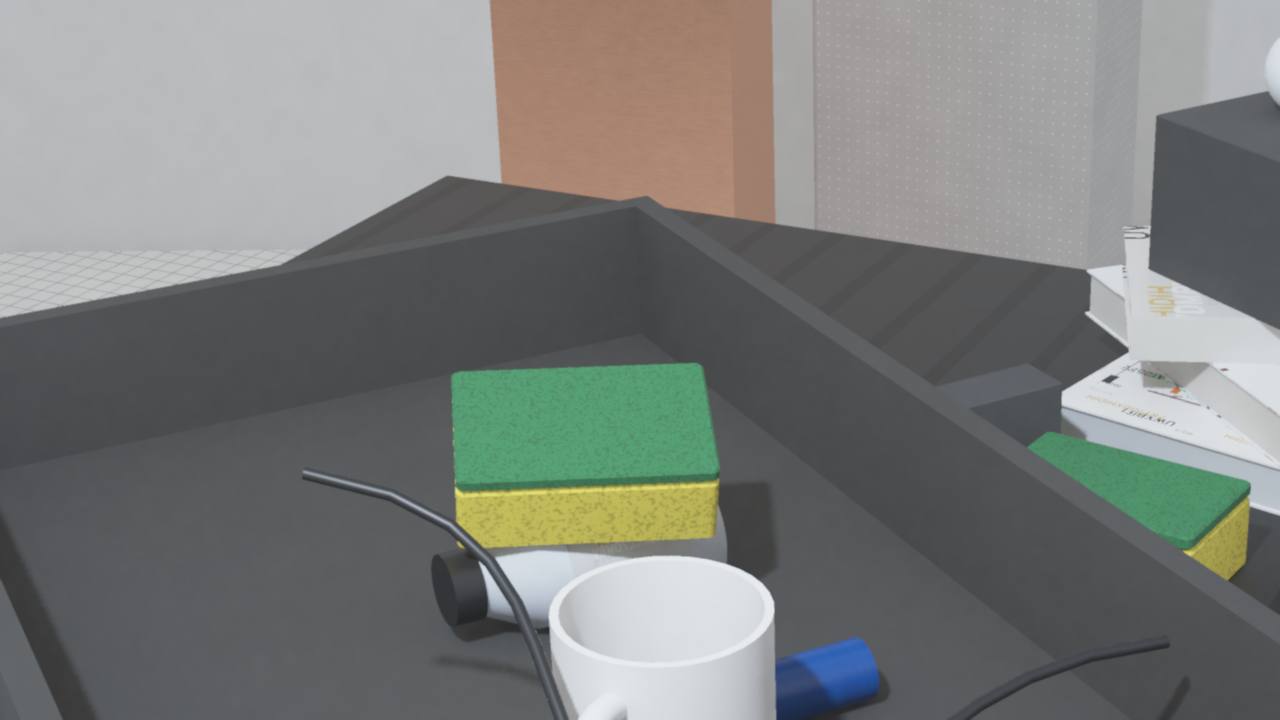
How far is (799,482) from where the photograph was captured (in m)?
1.05

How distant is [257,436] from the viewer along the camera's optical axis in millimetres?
1123

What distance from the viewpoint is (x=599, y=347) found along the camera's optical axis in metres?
1.21

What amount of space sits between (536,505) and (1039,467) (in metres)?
0.20

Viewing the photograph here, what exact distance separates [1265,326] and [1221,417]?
4.6 cm

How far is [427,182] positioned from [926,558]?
2464 mm

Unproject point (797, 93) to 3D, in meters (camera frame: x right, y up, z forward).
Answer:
(0.226, 0.382, 3.285)

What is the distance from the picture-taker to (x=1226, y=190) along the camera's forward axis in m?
1.04

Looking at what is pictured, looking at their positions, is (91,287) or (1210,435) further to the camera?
(91,287)

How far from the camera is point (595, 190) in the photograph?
7.339 ft

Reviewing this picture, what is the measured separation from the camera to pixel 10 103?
133.20 inches

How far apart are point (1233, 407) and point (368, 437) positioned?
0.41m

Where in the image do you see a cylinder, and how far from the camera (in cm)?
(824, 679), 85.8 cm

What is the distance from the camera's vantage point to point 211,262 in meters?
3.40

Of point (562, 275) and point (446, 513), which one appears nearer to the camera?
point (446, 513)

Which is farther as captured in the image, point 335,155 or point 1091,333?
point 335,155

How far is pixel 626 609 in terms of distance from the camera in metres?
0.81

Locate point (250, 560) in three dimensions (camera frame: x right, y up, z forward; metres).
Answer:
(-0.171, -0.088, 1.004)
